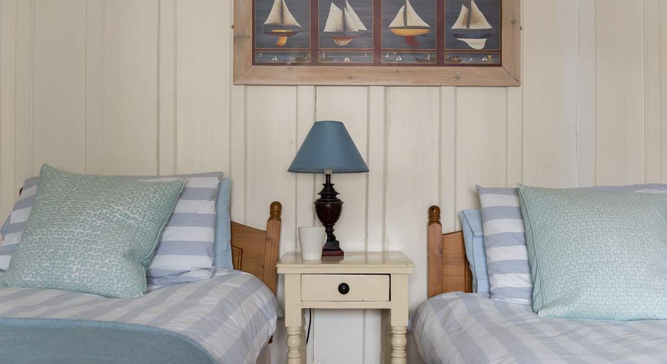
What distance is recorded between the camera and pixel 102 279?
1475 millimetres

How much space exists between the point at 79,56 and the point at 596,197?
1.98m

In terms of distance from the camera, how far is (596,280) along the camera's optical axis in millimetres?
1468

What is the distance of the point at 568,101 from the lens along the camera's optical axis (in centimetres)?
216

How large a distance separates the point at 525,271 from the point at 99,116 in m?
1.71

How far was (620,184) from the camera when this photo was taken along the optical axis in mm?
2146

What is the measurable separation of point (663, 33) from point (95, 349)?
230 centimetres

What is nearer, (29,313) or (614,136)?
(29,313)

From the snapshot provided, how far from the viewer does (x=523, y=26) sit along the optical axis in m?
2.16

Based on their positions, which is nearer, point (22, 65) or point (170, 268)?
point (170, 268)

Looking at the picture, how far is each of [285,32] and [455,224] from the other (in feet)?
3.33

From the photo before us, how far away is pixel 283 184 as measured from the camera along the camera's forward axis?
215cm

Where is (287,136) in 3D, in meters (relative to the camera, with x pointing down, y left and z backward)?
(-0.18, 0.19, -2.14)

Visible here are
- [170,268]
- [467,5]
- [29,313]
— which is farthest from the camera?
[467,5]

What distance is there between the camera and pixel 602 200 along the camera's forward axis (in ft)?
5.32

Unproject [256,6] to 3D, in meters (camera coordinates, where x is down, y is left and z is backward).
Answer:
(-0.70, 0.31, -2.14)

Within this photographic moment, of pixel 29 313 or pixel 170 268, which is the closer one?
pixel 29 313

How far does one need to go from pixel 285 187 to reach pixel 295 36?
60 cm

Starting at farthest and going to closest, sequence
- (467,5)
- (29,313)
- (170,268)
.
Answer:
(467,5)
(170,268)
(29,313)

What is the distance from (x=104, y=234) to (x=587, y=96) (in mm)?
1848

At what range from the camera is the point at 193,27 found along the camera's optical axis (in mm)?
2152

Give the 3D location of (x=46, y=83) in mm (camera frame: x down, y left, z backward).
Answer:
(-399, 1156, -2166)

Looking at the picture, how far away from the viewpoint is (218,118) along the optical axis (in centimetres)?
215
